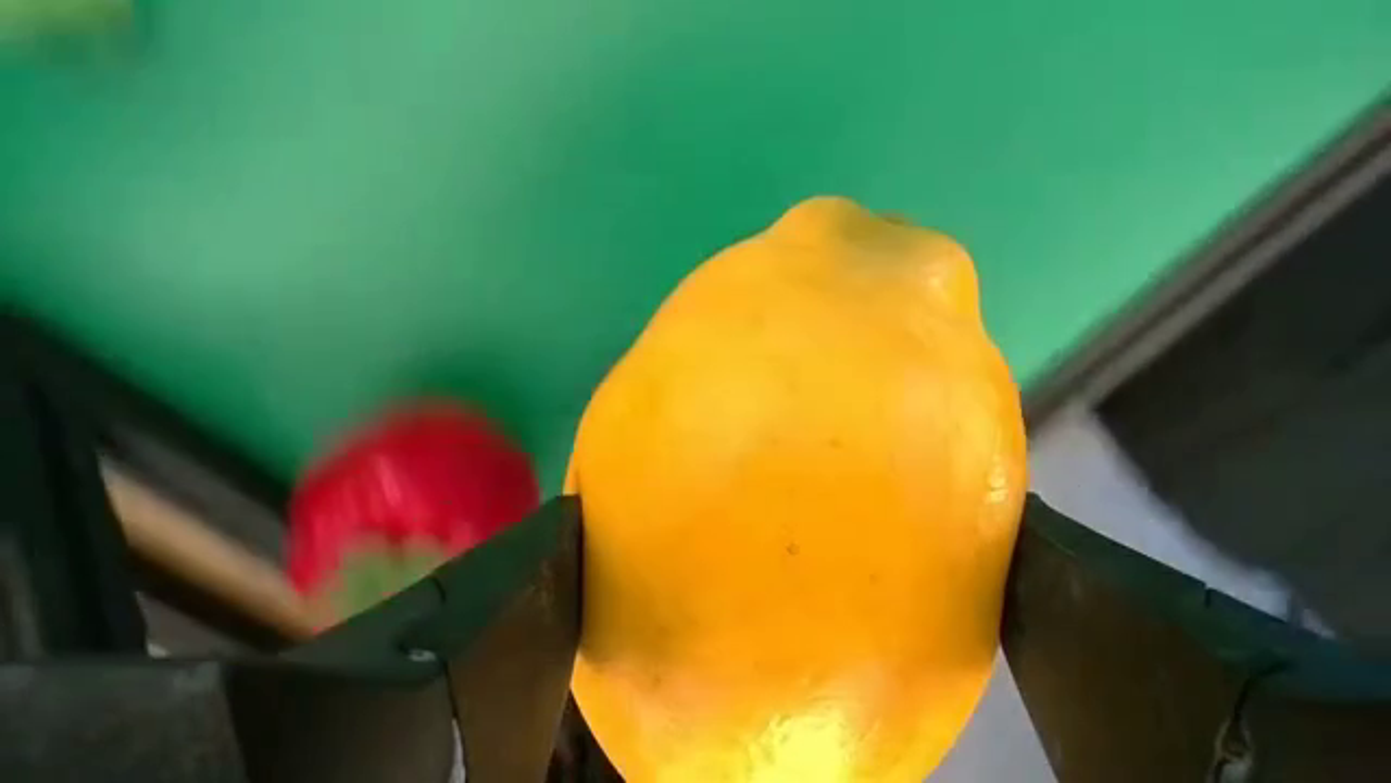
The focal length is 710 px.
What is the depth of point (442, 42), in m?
0.183
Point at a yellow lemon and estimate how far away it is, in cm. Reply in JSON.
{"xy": [794, 490], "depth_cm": 8.4}
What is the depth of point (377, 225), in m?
0.203
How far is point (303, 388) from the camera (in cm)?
22.4
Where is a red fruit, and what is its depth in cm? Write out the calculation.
Pixel: (409, 512)
Edge pixels: (288, 561), (504, 435)
Size in pixels = sqrt((504 - 288)^2 + (561 - 435)^2) = 250 px
Physical size ≈ 6.7 cm
Depth = focal length * physical size / size in pixels = 710 * 6.7 / 250 = 19.0 cm
